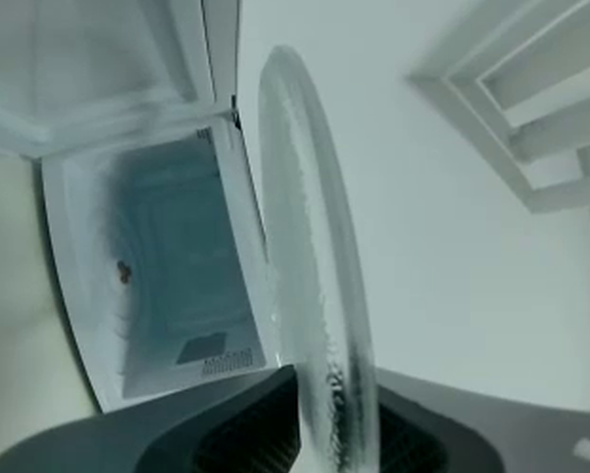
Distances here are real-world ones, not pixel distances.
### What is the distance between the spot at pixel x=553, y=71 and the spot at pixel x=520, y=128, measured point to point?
9.2 inches

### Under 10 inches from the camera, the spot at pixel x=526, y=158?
no

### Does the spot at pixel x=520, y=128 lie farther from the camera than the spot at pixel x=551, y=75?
yes

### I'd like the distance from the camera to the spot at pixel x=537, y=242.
33.5 inches

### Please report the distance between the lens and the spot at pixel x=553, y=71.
24.6 inches

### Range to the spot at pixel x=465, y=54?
26.4 inches

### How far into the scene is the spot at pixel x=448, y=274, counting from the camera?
29.8 inches

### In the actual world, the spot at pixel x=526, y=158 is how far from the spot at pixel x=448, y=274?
21.8 inches

